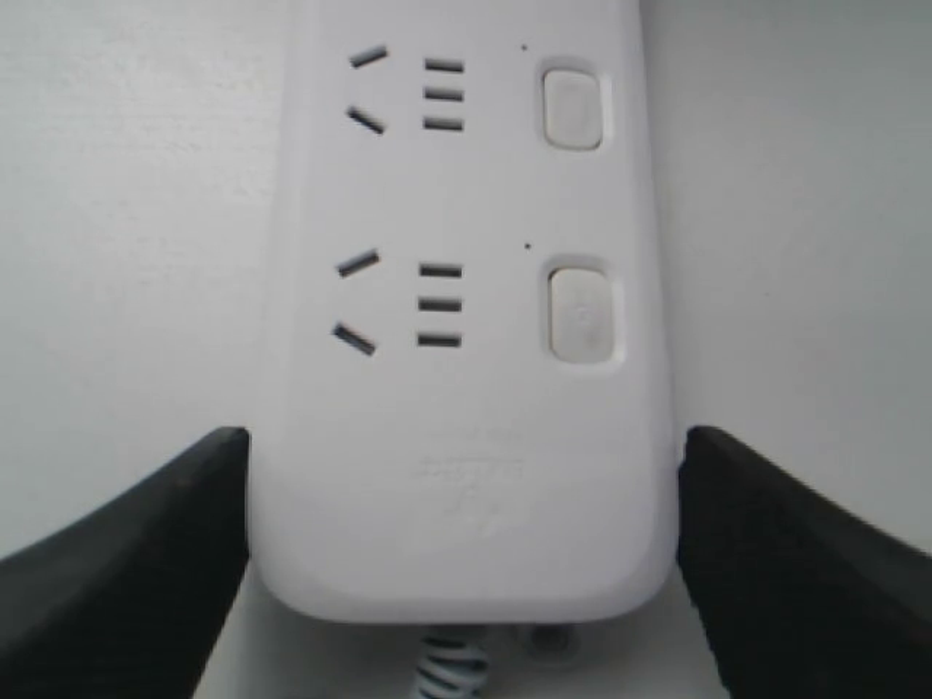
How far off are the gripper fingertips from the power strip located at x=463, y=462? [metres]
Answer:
0.013 metres.
